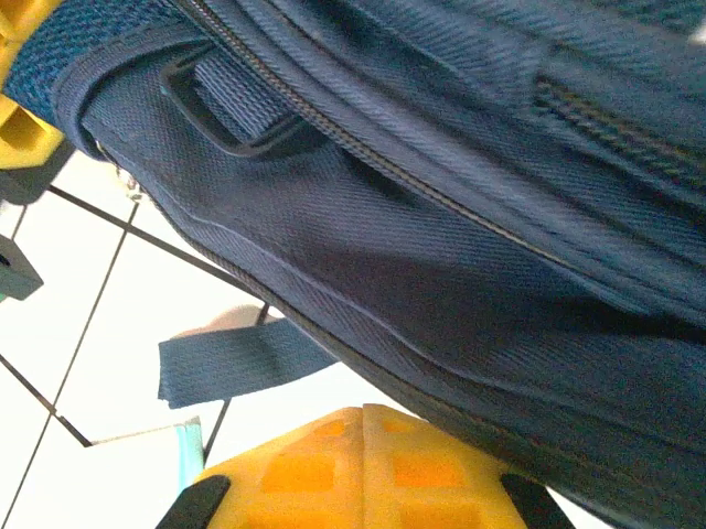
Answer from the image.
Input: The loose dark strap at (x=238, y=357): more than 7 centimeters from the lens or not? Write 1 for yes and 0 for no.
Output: 1
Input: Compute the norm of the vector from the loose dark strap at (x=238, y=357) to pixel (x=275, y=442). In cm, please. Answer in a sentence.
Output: In the real scene, the loose dark strap at (x=238, y=357) and pixel (x=275, y=442) are separated by 8.9 centimeters, point to point.
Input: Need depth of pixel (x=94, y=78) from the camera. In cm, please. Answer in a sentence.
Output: The depth of pixel (x=94, y=78) is 9.9 centimeters.
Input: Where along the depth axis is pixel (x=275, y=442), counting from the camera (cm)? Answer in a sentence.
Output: The range from the camera to pixel (x=275, y=442) is 7.4 centimeters.
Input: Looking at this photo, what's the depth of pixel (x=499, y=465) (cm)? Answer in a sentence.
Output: The camera sees pixel (x=499, y=465) at a depth of 6.5 centimeters.
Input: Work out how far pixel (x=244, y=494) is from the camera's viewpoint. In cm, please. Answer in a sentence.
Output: Measured from the camera, pixel (x=244, y=494) is 5.9 centimeters away.
